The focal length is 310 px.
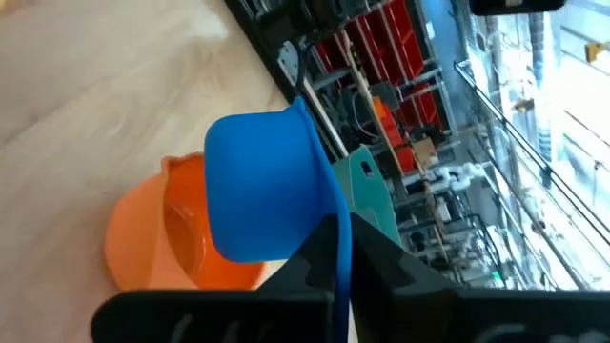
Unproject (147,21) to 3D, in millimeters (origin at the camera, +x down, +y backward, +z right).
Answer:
(-126, -252, -131)

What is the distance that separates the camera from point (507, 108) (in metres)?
4.138

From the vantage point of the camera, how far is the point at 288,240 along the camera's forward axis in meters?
0.124

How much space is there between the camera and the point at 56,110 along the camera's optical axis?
0.527 ft

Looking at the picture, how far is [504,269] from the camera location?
14.572 feet

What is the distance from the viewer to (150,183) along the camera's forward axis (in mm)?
162

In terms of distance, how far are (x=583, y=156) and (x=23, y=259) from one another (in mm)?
4998

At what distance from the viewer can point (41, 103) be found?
155mm

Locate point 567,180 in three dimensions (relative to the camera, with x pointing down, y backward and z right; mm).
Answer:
(91, -4027, 3446)

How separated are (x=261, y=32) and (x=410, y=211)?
361.0 cm

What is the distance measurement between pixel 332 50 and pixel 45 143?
11.384 ft

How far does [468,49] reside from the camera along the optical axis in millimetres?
4144

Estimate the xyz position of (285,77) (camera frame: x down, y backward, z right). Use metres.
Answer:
(-0.148, -0.476, -0.032)

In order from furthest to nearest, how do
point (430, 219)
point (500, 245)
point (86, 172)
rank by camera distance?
point (500, 245), point (430, 219), point (86, 172)

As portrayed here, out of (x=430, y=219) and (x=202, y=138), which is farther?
(x=430, y=219)

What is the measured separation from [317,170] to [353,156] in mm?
436

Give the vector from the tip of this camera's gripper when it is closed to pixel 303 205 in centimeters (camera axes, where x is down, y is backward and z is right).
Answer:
(-0.6, -1.0, -1.2)

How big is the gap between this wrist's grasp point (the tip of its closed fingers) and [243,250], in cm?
4.2

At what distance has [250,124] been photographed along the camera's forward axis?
0.134m

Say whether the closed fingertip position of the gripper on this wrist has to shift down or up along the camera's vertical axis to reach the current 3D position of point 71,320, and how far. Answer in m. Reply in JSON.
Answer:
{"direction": "down", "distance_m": 0.046}

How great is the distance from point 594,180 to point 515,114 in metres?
1.179

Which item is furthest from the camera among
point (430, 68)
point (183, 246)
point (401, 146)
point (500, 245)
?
point (500, 245)

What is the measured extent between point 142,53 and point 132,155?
0.091m

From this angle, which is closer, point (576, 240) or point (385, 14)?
point (385, 14)

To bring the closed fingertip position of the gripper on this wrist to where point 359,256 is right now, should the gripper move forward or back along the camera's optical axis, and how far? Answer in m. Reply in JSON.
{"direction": "back", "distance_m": 0.032}

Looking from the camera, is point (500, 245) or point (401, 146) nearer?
point (401, 146)

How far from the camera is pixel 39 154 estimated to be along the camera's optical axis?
146 mm
